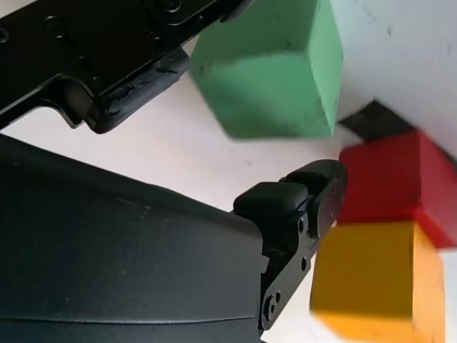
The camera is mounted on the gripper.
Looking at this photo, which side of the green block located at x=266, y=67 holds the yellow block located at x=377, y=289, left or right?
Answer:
right
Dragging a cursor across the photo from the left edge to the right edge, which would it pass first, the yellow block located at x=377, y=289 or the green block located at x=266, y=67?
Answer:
the green block
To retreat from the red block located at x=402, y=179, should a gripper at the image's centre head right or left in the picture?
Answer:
left
